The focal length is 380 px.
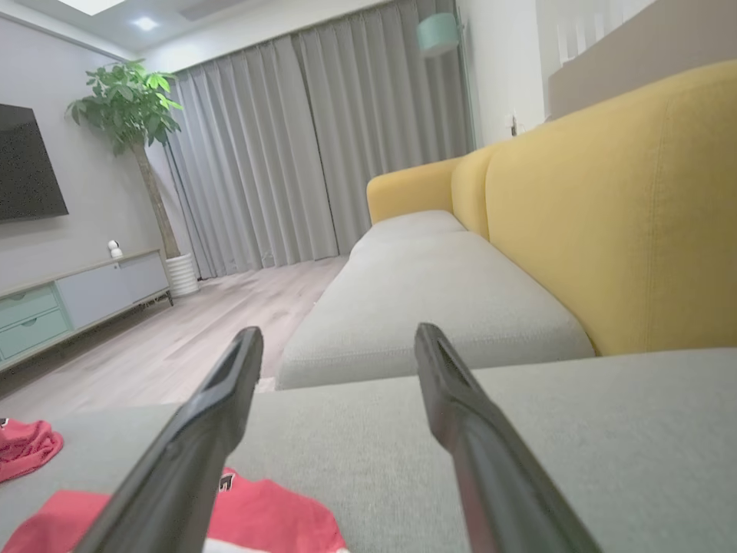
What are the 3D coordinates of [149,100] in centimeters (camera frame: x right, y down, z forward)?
(-180.8, -146.0, 305.9)

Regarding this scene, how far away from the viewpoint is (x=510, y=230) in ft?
3.971

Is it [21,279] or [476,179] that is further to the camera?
[21,279]

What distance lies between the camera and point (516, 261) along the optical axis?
3.839 ft

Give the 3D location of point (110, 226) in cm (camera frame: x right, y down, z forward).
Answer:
(-212.2, -41.5, 296.2)

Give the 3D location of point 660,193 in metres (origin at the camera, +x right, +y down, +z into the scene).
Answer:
(0.369, -0.105, 0.512)

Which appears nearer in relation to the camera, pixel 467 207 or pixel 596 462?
pixel 596 462

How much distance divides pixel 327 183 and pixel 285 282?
1.232 meters

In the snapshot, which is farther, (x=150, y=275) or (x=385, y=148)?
(x=385, y=148)

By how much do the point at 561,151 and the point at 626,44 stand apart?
56.7 cm

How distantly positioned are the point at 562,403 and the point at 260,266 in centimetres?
393.7

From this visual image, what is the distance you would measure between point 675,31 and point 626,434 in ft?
3.208

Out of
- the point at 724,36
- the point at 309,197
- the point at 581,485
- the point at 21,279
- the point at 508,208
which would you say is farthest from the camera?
the point at 309,197

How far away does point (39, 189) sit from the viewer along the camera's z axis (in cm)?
230.0

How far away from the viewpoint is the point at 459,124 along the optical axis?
3628 mm

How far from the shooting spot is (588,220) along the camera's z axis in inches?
25.90

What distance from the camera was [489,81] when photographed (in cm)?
263.3

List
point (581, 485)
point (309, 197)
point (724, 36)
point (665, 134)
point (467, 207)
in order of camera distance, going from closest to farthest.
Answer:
point (581, 485), point (665, 134), point (724, 36), point (467, 207), point (309, 197)

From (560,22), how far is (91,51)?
3.549 metres

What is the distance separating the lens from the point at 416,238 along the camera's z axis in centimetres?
159.7

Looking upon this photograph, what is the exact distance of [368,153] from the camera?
147.06 inches

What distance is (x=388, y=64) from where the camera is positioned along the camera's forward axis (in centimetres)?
355.1

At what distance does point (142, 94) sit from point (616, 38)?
10.655 ft
